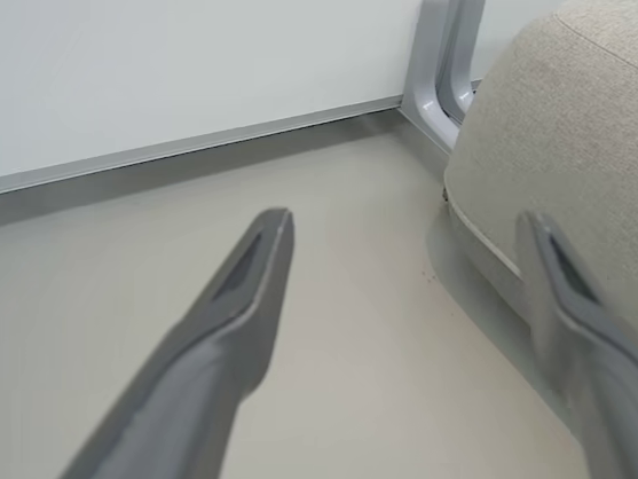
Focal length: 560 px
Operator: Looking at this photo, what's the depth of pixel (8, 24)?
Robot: 48.6 centimeters
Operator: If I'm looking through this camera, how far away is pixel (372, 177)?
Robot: 76.4 centimeters
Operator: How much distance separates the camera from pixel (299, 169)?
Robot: 76.1 centimeters
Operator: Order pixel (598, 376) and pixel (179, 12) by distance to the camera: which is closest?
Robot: pixel (598, 376)
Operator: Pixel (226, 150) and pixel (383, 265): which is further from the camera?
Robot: pixel (226, 150)
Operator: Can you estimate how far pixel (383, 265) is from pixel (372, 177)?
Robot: 15.9 centimeters
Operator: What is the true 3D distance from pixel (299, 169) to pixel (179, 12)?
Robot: 27.1 centimeters
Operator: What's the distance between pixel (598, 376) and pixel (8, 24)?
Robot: 54.7 centimeters
